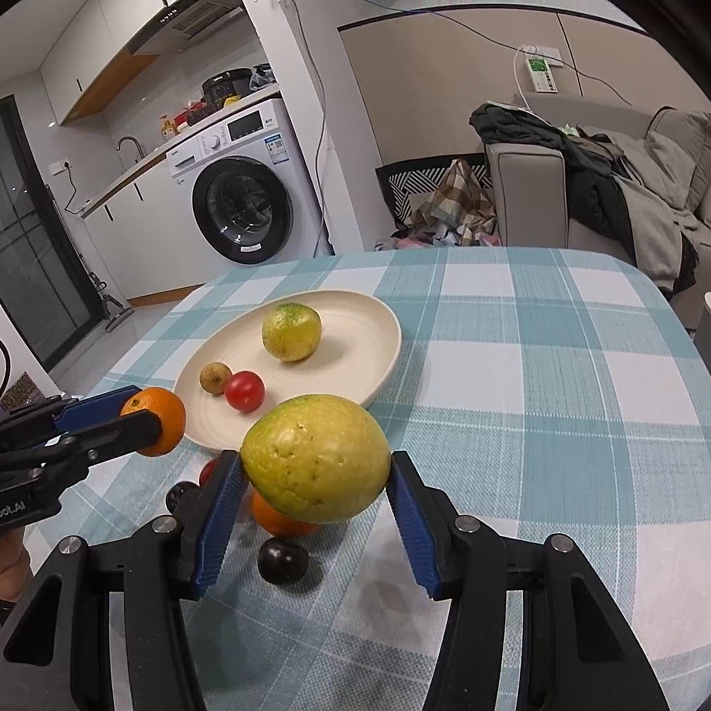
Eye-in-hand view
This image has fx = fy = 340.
- Suppose a lens blur is added that grows stronger with distance from the camera. Which of the red tomato at x=245, y=388 or the yellow-green fruit at x=315, y=458 would be less blurred?
- the yellow-green fruit
- In a left-right mirrored copy of this photo, which side shows the washing machine at x=248, y=193, right or left?
- right
- Where would you grab the red tomato at x=245, y=388, its right or left side, to pull it out toward the nearest side edge of the image?
- left
